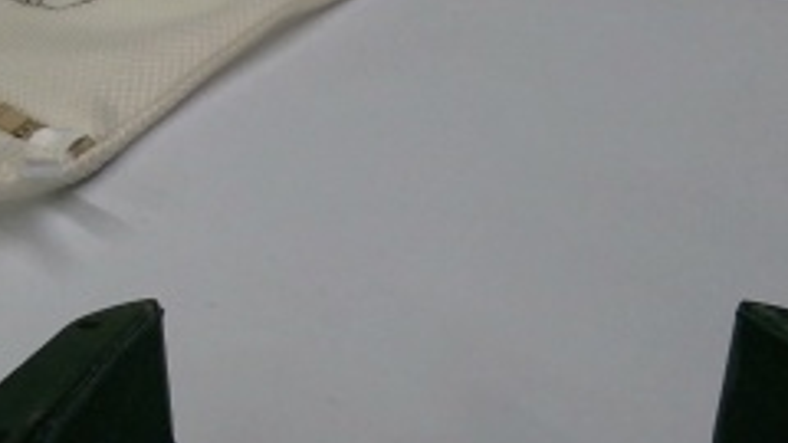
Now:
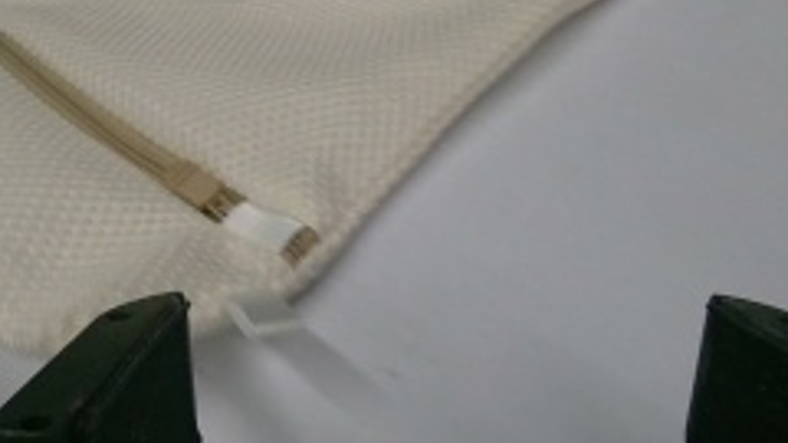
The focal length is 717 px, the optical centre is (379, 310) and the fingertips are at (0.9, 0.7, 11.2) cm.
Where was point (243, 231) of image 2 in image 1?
[41, 143]
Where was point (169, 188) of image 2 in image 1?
out of view
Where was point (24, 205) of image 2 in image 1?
out of view
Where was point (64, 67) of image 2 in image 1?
out of view
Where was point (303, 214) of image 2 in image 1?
[83, 129]
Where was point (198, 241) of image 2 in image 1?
[4, 145]
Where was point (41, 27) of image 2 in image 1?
out of view
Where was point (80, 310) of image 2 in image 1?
out of view
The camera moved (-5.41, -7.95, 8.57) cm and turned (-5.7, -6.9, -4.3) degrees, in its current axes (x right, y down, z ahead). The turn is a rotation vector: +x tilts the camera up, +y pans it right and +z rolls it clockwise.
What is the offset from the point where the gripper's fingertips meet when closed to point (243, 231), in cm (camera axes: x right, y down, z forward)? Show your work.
In image 1: (41, 143)
Lens distortion: small
With the camera's turn undone = (41, 143) rotated by (5.7, 6.9, 4.3) degrees = (149, 54)
Shift in y = 54 - 231 = -177 px
Pixels from centre = 54 - 310 = -256 px
Depth = (focal length · move down - pixels from centre · move ahead) / shift = (717 · (-7.95) - (-256) · 8.57) / (-177) = (-5700.15 - (-2193.92)) / (-177) = -3506.23 / (-177) = 19.8 cm
Right of the camera = (x - centre x) · depth / focal length = (243 - 379) · 19.8 / 717 = -3.8 cm
Down from the camera = (y - centre y) · depth / focal length = (231 - 310) · 19.8 / 717 = -2.2 cm
From the fingertips = (right, down, depth) - fingertips = (-3.8, -2.2, 19.8) - (0.9, 0.7, 11.2) = (-4.7, -2.9, 8.6) cm
Would the fingertips close on that exact spot? no
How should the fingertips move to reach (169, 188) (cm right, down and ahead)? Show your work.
In image 1: out of view, so can't triangulate
Estimated depth ≈ 20.2 cm
Right of the camera = (x - centre x) · depth / focal length = (169 - 379) · 20.2 / 717 = -5.9 cm
Down from the camera = (y - centre y) · depth / focal length = (188 - 310) · 20.2 / 717 = -3.4 cm
From the fingertips = (right, down, depth) - fingertips = (-5.9, -3.4, 20.2) - (0.9, 0.7, 11.2) = (-6.8, -4.1, 9.0) cm
Would the fingertips close on that exact spot? no
